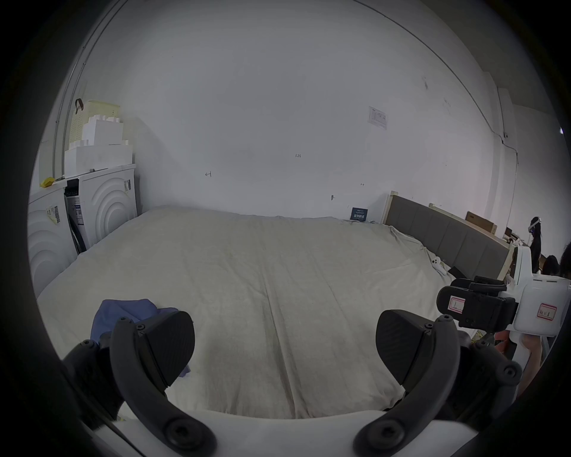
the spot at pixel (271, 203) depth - 1286 mm
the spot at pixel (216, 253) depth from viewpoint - 641 mm
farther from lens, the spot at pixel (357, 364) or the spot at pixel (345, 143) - the spot at pixel (345, 143)
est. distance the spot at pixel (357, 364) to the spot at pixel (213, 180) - 1297 mm
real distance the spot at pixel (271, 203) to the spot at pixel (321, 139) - 633 mm
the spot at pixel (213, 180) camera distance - 1143 mm
